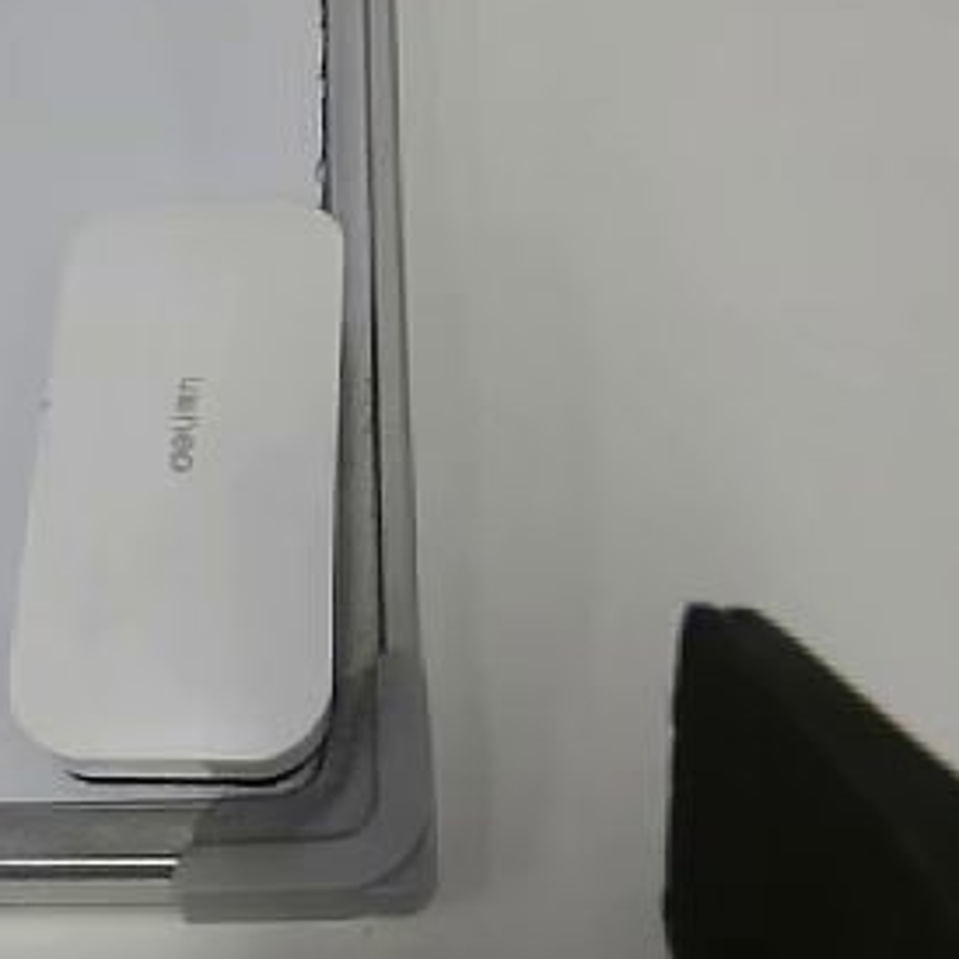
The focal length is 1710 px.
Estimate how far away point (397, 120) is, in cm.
43.9
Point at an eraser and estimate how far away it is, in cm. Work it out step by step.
Location: (176, 491)
Edge pixels: (28, 486), (336, 498)
Span in the image = √((336 - 28)² + (498 - 486)²) = 308 px
Real span ≈ 6.4 cm
Distance = focal length · real span / span in the image = 1710 · 6.4 / 308 = 35.5 cm
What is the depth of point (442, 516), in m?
0.373
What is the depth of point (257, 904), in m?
0.318
